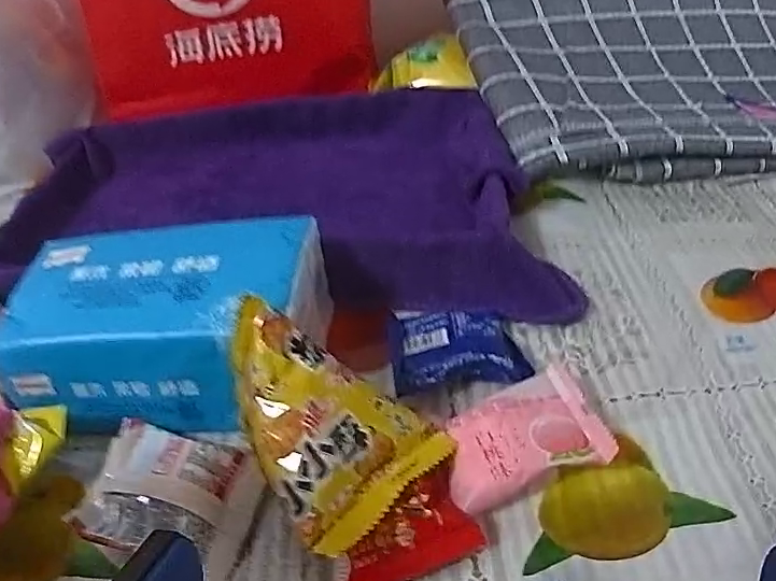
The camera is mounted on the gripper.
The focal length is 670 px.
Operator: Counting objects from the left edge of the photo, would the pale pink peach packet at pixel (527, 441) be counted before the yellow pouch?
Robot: no
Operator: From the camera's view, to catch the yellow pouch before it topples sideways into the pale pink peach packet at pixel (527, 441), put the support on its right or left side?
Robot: right
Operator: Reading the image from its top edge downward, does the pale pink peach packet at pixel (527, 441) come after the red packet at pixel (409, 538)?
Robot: no
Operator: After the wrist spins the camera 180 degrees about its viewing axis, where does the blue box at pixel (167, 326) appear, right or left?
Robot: right
